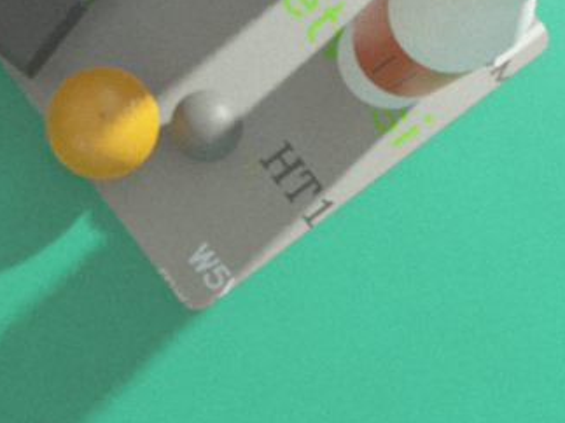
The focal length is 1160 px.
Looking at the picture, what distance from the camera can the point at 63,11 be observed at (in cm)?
59.1

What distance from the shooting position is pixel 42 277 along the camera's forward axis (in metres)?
0.629

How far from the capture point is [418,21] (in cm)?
51.6

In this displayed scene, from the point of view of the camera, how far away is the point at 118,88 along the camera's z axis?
587 millimetres

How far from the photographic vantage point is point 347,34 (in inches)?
25.14

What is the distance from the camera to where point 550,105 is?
2.229 feet

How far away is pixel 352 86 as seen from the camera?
652 millimetres
